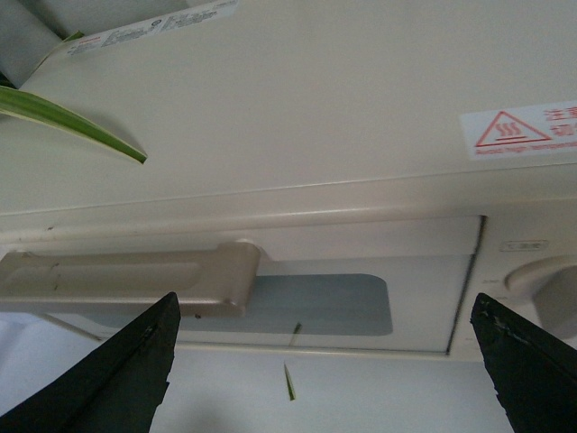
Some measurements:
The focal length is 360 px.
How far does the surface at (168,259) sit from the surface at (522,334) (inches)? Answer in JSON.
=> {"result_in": 4.8}
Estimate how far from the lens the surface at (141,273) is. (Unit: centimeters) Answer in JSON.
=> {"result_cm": 14.4}
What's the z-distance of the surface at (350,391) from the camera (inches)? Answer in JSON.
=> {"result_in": 10.6}
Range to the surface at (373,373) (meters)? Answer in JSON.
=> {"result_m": 0.273}
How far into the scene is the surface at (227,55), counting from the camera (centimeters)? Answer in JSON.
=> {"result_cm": 20.4}
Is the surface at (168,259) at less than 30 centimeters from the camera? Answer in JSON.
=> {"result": true}
